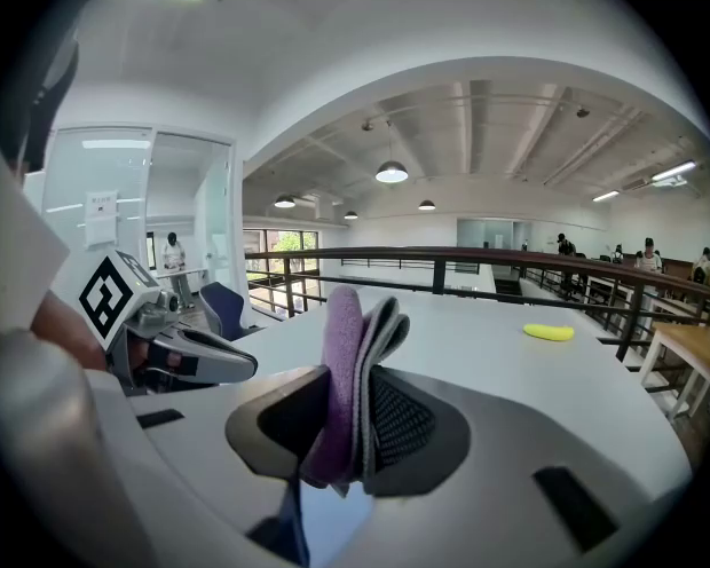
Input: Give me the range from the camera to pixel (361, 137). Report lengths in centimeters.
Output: 327.9cm
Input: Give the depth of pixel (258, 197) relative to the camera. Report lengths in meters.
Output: 4.463m
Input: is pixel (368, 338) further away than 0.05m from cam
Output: yes
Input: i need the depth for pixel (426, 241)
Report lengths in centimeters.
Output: 605.7cm
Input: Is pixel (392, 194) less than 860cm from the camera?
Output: yes
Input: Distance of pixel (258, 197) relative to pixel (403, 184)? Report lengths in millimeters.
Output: 4968mm
